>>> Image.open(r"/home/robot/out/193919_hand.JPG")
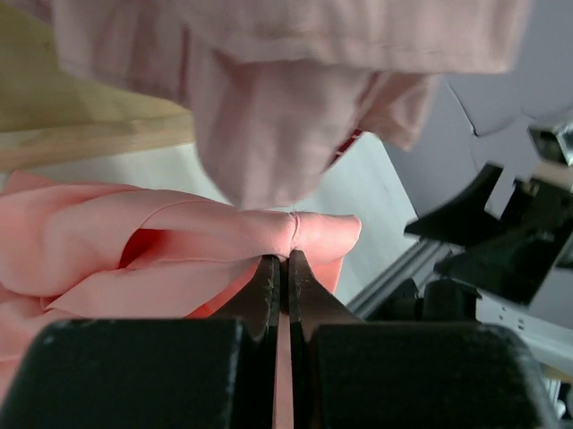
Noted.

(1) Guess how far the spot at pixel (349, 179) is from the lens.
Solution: 68.0 centimeters
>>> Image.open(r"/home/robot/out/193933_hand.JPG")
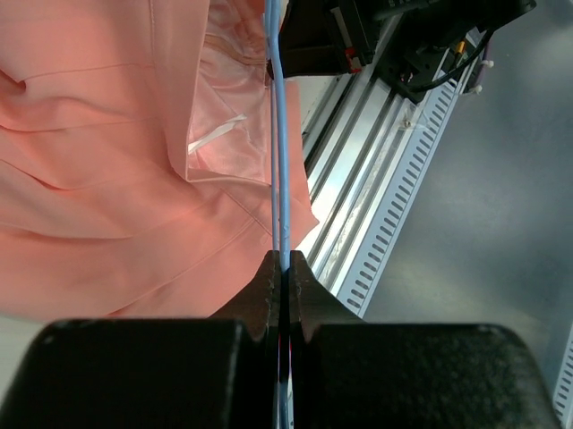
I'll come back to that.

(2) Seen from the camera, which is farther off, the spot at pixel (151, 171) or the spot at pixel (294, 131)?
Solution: the spot at pixel (294, 131)
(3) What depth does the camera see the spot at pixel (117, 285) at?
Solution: 26.7 centimeters
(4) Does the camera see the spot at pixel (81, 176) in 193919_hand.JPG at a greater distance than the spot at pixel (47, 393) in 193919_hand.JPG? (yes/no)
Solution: yes
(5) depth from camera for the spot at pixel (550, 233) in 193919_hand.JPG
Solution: 29.3 centimeters
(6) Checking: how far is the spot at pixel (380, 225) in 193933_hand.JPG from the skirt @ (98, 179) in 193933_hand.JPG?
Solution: 28.3 centimeters
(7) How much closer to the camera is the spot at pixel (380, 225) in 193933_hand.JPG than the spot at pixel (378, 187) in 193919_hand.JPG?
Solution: 33.8 centimeters
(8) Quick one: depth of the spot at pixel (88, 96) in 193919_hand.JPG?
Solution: 40.5 centimeters
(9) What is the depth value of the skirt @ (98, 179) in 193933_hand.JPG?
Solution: 26.3 centimeters
